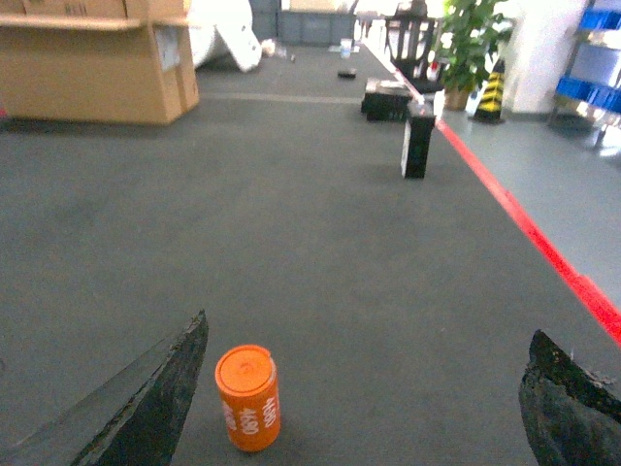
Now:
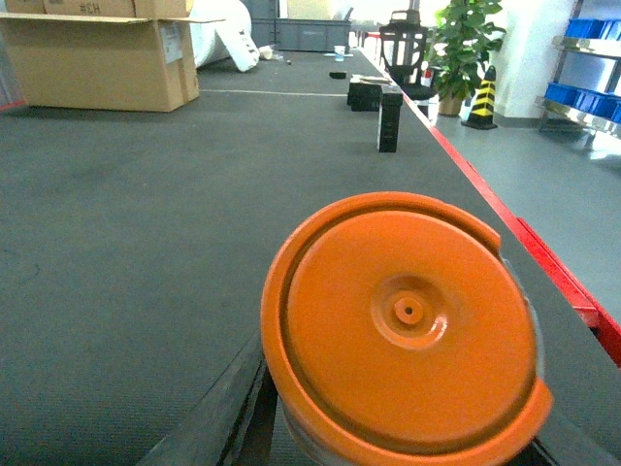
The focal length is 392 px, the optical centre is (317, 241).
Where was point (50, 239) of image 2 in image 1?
[22, 318]
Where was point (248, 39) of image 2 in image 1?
[250, 35]
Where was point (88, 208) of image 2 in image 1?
[71, 266]
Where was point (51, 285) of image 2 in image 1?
[17, 400]
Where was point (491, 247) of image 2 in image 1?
moved
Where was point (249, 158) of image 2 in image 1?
[259, 189]
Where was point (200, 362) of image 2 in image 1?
out of view
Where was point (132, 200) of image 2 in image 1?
[123, 253]
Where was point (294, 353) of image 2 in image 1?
out of view
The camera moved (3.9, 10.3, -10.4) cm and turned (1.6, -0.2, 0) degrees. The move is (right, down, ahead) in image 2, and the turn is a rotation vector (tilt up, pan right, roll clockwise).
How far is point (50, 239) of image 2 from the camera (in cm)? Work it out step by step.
Match in image 1: (22, 318)
Lens distortion: small
With the camera's turn undone = (22, 318) rotated by (-1.6, 0.2, 0) degrees = (22, 329)
Disparity in y = 329 − 239 = 90 px
Pixels from centre = 329 − 241 = 88 px
Depth = (focal length × move down − pixels from centre × move ahead) ÷ disparity = (392 × 10.3 − 88 × (-10.4)) ÷ 90 = (4037.6 − (-915.2)) ÷ 90 = 4952.8 ÷ 90 = 55.0 cm
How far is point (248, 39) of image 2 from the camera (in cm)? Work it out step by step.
Match in image 1: (250, 35)
Lens distortion: small
With the camera's turn undone = (250, 35) rotated by (-1.6, 0.2, 0) degrees = (252, 49)
Disparity in y = 49 − 39 = 10 px
Pixels from centre = 49 − 241 = -192 px
Depth = (focal length × move down − pixels from centre × move ahead) ÷ disparity = (392 × 10.3 − (-192) × (-10.4)) ÷ 10 = (4037.6 − 1996.8) ÷ 10 = 2040.8 ÷ 10 = 204.1 cm
